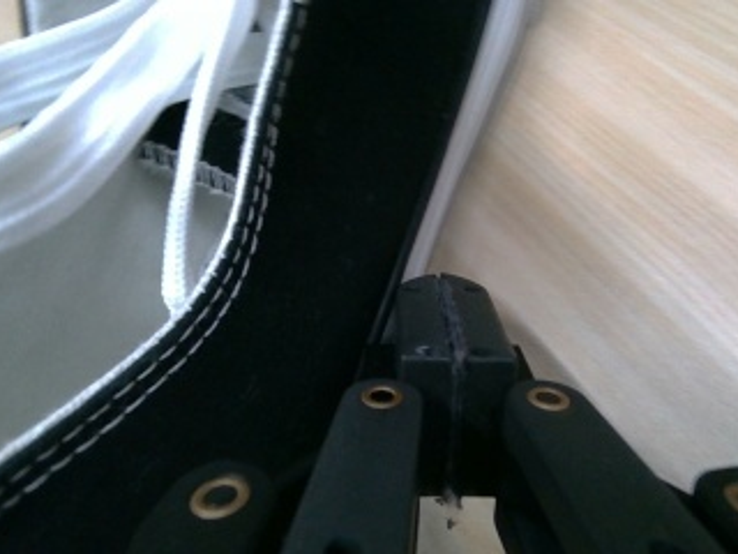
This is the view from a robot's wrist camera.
the surface at (388, 275) distance from the surface at (693, 398)	75 mm
camera-to-surface at (388, 275) distance	117 mm
viewer distance to the surface at (540, 264)	130 mm
the surface at (533, 26) rearward offset from the surface at (725, 88)	21 mm
farther one between the surface at (693, 398) and the surface at (455, 58)	the surface at (455, 58)
